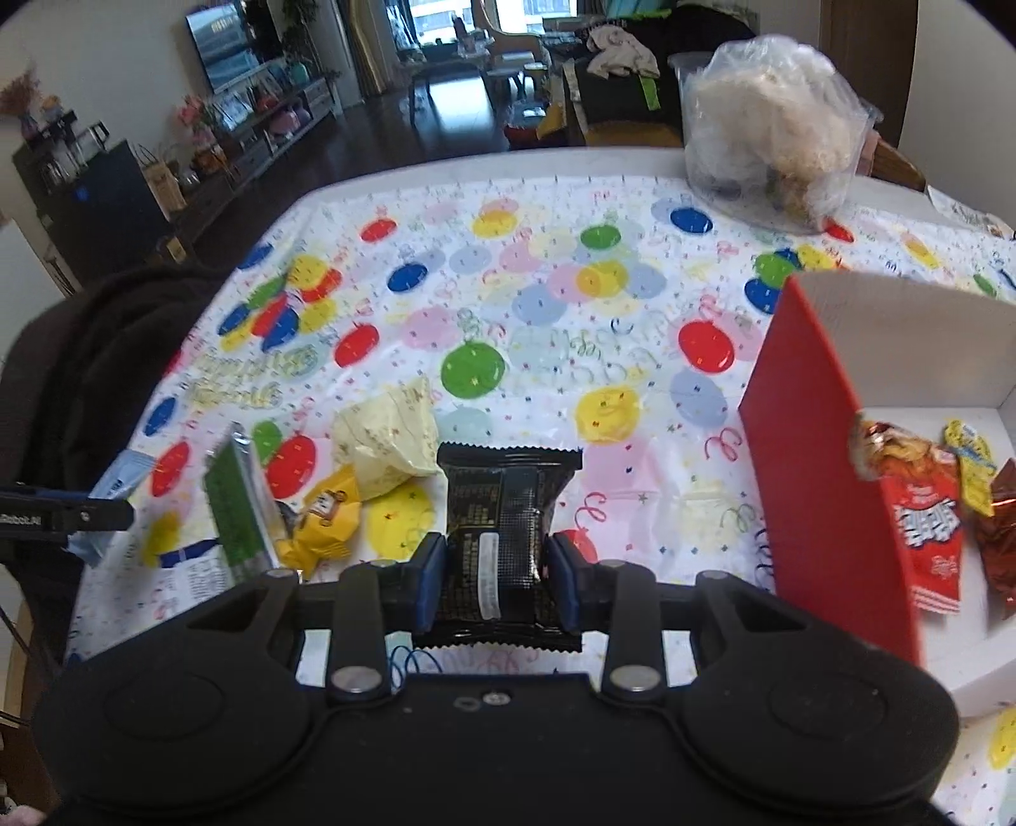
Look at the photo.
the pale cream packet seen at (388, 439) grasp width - 6 cm
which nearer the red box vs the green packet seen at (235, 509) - the red box
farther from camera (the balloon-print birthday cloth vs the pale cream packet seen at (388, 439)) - the balloon-print birthday cloth
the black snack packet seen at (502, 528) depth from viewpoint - 14 cm
